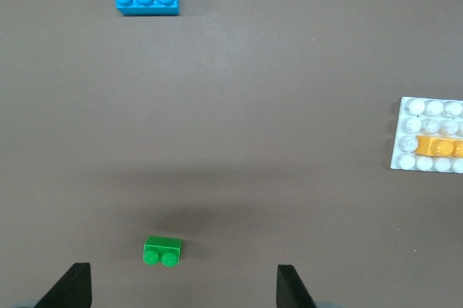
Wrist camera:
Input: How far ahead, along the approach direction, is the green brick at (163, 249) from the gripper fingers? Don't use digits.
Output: three hundred sixty-five millimetres
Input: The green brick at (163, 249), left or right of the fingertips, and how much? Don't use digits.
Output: left: sixty-one millimetres
